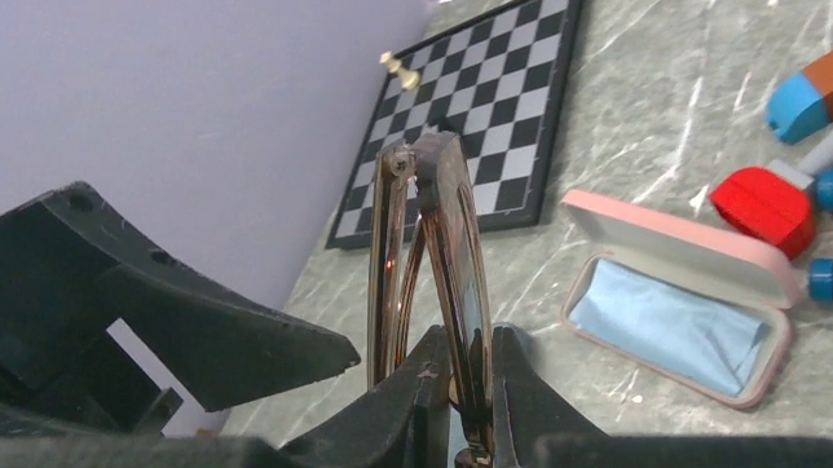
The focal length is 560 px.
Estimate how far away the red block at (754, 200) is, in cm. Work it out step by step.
Physical span ≈ 6.9 cm
Edges: (723, 181), (813, 237)
Span in pixels = √((813 - 723)² + (237 - 181)²) = 106 px
Depth = focal length · physical span / span in pixels = 560 · 6.9 / 106 = 36.5 cm
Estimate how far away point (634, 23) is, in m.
0.57
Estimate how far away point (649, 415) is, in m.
0.39
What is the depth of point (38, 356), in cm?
18.1
